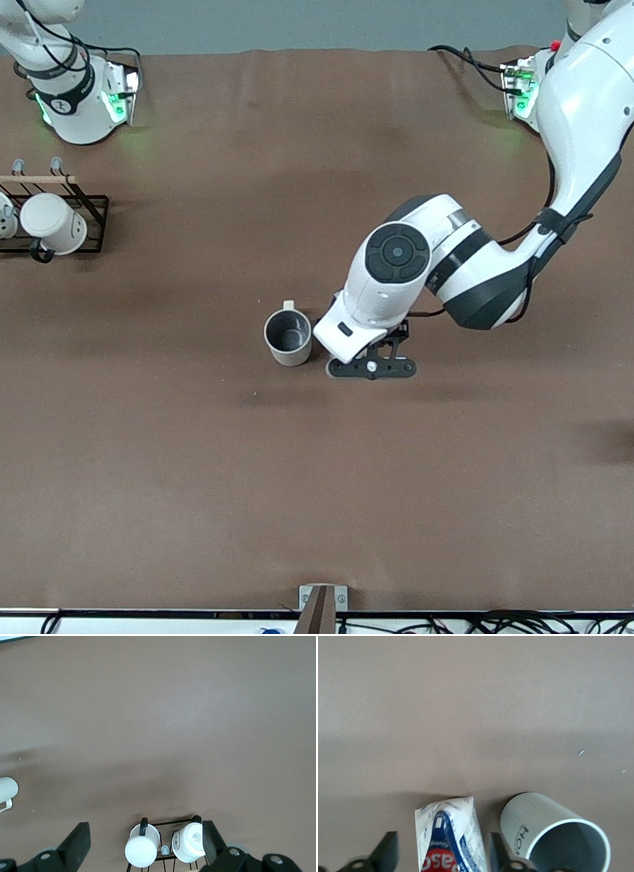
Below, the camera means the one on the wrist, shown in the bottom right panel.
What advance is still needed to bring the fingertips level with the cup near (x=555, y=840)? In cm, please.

11.8 centimetres

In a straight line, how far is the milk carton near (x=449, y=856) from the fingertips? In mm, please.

28 millimetres

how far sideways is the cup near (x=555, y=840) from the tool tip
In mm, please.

right by 132 millimetres

